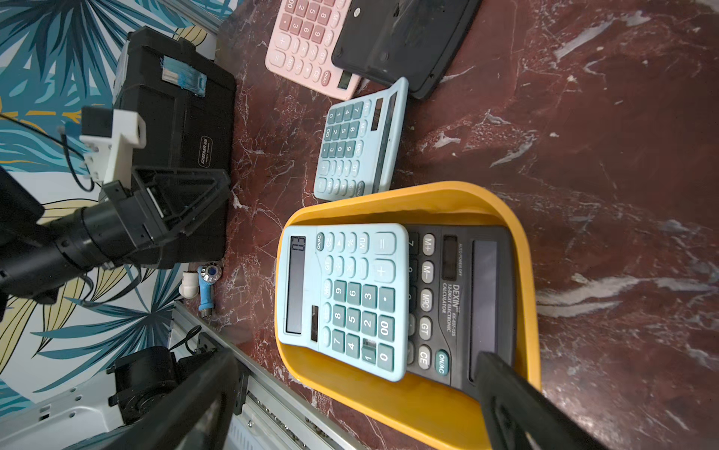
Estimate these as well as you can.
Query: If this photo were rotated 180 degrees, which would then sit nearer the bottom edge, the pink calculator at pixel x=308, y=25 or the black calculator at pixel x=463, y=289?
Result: The pink calculator.
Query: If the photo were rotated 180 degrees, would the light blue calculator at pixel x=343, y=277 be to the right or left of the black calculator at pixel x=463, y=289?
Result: Right.
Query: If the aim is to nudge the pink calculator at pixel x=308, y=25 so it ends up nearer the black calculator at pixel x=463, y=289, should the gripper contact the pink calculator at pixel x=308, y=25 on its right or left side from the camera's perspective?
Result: Left.
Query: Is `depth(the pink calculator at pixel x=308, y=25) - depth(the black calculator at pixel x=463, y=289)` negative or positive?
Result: Positive.
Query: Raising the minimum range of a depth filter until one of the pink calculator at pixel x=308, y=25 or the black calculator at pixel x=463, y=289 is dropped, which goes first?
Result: The black calculator.
